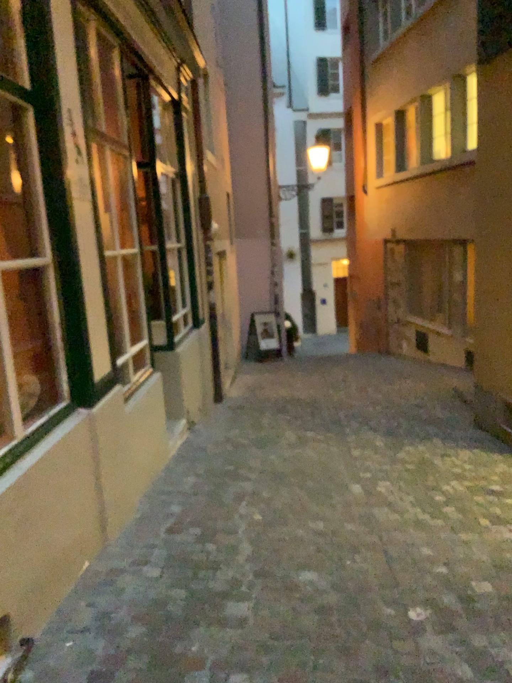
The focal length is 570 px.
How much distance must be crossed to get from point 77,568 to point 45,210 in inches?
69.1

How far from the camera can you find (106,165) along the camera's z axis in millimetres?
3555

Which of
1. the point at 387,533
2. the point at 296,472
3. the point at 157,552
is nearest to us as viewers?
the point at 157,552

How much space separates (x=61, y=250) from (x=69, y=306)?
0.29 metres

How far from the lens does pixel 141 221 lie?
4617mm

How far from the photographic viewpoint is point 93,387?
3.21m

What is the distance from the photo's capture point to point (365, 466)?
444 cm

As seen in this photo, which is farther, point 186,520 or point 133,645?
point 186,520

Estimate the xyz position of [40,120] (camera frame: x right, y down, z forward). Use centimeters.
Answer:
(-105, -105, 278)

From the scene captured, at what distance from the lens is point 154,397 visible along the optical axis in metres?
4.56

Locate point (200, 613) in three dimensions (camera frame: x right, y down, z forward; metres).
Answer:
(-0.23, 1.19, 2.42)

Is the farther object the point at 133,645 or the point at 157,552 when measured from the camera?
the point at 157,552

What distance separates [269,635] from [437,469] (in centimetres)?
247

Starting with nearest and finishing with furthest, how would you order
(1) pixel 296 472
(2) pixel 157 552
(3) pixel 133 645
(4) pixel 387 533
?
(3) pixel 133 645 → (2) pixel 157 552 → (4) pixel 387 533 → (1) pixel 296 472

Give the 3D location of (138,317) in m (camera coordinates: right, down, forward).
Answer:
(-0.94, -0.13, 4.61)

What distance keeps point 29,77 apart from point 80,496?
6.76 feet

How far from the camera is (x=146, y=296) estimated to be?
480 cm

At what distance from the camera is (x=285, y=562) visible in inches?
114

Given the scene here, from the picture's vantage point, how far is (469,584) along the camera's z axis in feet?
8.69

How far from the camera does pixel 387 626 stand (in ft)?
7.64

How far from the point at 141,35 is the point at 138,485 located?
3.43m

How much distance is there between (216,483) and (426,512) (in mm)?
1463
